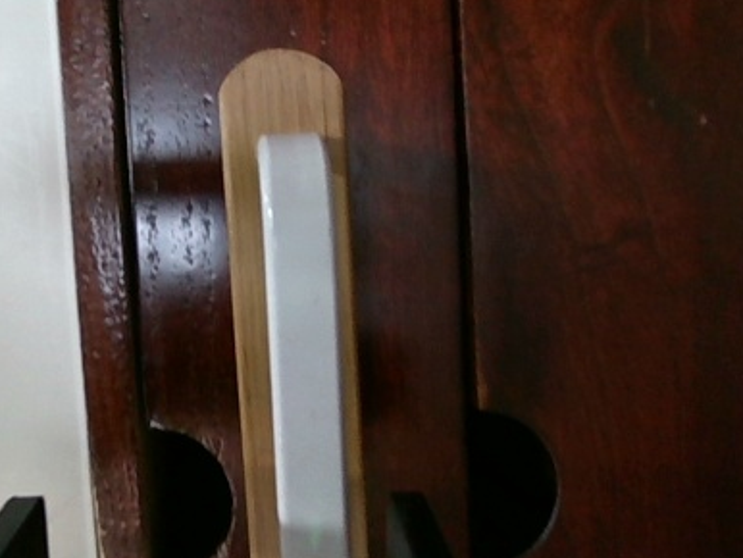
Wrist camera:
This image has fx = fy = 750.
(1) If objects in the photo were listed from top to bottom, which of the pale wood strip at <289, 97> or the white bar handle at <308, 406> would come later?
A: the pale wood strip
B: the white bar handle
Solution: B
(2) With y measured upward from the image's bottom edge, is the y of the pale wood strip at <289, 97> less than the y of the white bar handle at <308, 406>?
A: no
B: yes
Solution: A
